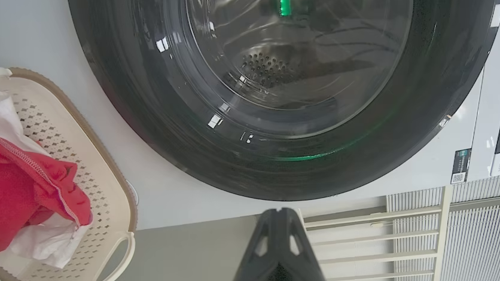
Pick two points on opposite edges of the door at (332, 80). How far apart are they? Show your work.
Actual size ~ 46.4 cm
Endpoints: (97, 80), (475, 80)
Size in the image = 475 - 97 = 378 px
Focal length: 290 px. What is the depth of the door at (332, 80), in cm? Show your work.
Depth = focal length * actual size / size in the image = 290 * 46.4 / 378 = 35.6 cm
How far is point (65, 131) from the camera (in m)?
0.427
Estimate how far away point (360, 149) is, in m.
0.409
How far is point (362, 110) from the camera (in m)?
0.397
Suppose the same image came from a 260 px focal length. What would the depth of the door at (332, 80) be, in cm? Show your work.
Depth = focal length * actual size / size in the image = 260 * 46.4 / 378 = 31.9 cm
